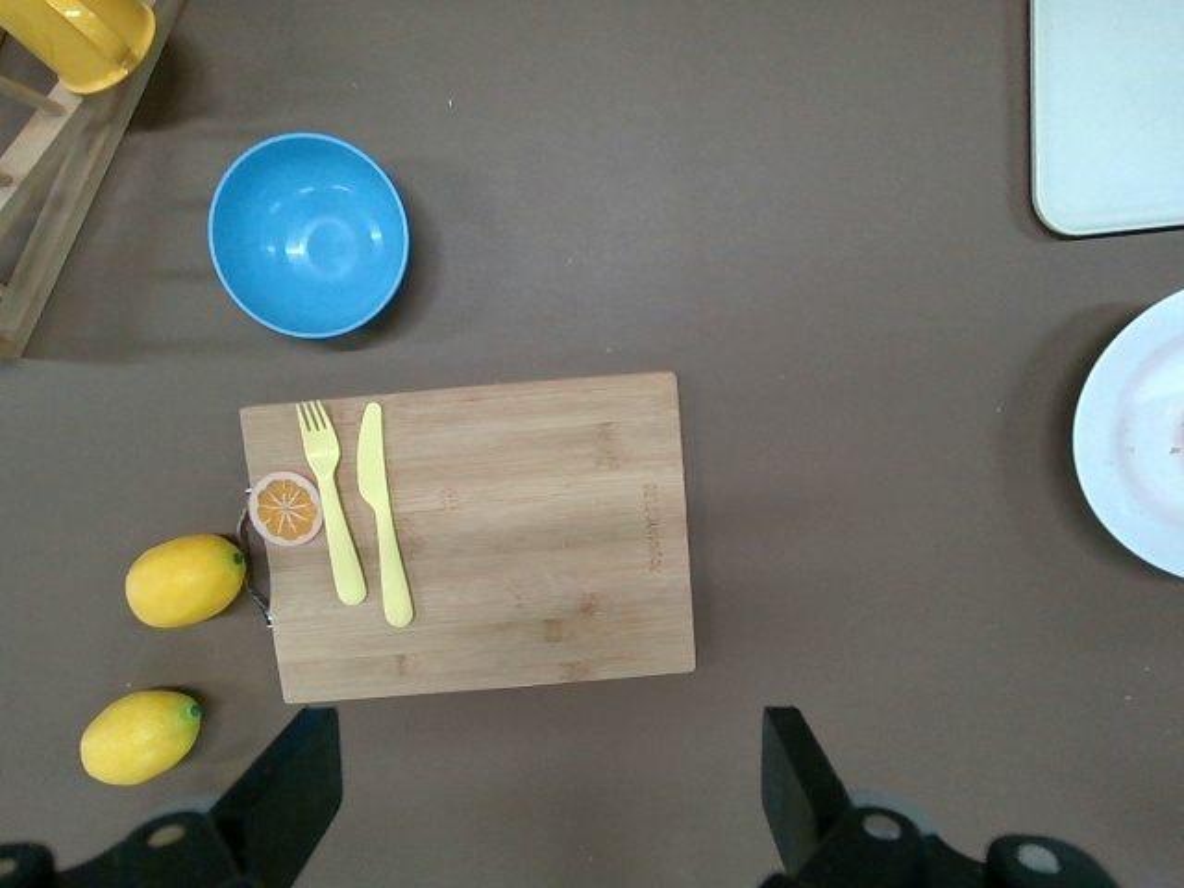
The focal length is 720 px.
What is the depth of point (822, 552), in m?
0.571
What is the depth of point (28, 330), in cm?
52.9
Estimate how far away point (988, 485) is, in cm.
56.8
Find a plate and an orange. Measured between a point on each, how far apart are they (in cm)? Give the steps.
Plate: pixel (1129, 424), depth ≈ 54.9 cm
Orange: pixel (285, 500), depth ≈ 54.3 cm
Gap across the image ≈ 65.1 cm
Depth gap = 54.9 - 54.3 = 0.6 cm
Total distance = sqrt(gap across the image^2 + depth gap^2) = sqrt(65.1^2 + 0.6^2) = 65.1 cm
